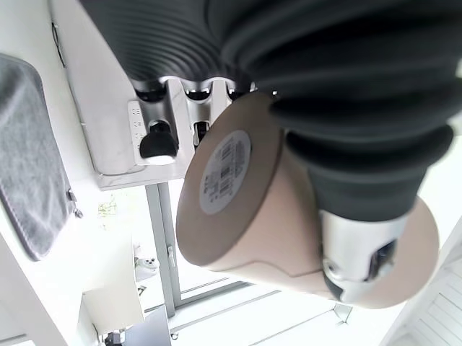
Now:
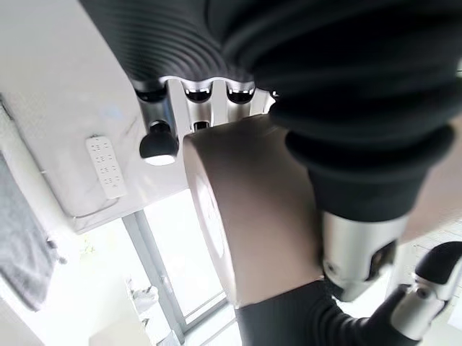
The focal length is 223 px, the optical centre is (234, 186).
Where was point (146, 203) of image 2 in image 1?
[172, 177]
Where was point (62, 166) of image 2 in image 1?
[101, 122]
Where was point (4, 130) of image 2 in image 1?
[53, 75]
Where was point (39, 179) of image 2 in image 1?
[77, 129]
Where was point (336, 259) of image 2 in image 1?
on the gripper
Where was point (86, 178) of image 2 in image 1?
[120, 139]
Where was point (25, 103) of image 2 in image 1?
[80, 52]
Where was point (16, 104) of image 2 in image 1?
[71, 52]
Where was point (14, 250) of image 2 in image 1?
[29, 195]
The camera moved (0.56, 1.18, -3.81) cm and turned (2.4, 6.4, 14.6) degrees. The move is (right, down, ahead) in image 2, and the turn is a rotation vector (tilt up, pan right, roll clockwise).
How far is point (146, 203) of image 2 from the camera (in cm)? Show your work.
Same point in image 1: (172, 177)
Lens distortion: small
Corrected for the turn = (172, 177) rotated by (-2.4, -6.4, -14.6) degrees = (145, 206)
Parallax in y = 206 - 203 = 3 px, too small to triangulate
Depth by eye ≈ 87.3 cm
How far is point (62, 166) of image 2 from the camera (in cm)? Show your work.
Same point in image 1: (101, 122)
Lens distortion: small
Corrected for the turn = (101, 122) rotated by (-2.4, -6.4, -14.6) degrees = (54, 168)
Parallax in x = 54 - 62 = -8 px, too small to triangulate
Depth by eye ≈ 70.6 cm
